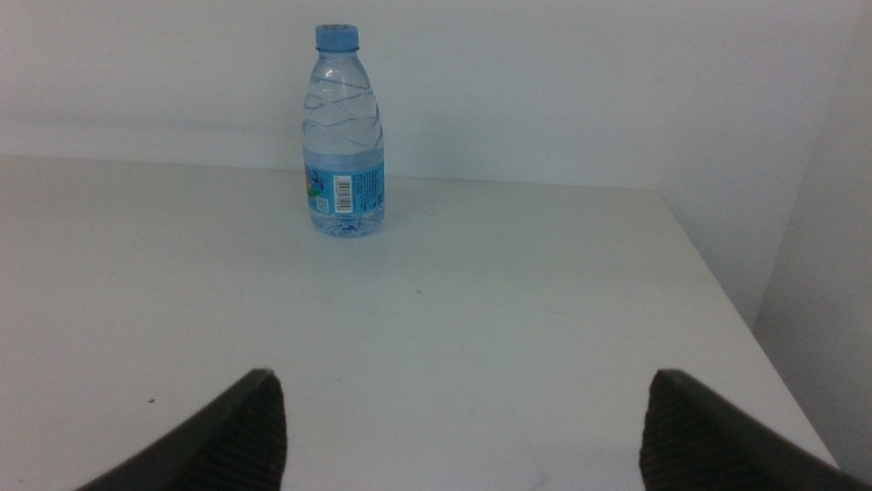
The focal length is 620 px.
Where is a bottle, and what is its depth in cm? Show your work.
Location: (344, 138)
Edges: (304, 132), (380, 129)
Apparent size = sqrt((380 - 304)^2 + (132 - 129)^2) = 76 px
Physical size ≈ 6.1 cm
Depth = focal length * physical size / apparent size = 620 * 6.1 / 76 = 49.8 cm
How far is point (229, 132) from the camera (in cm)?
64.4
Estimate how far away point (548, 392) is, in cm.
36.1
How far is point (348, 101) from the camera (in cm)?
47.6
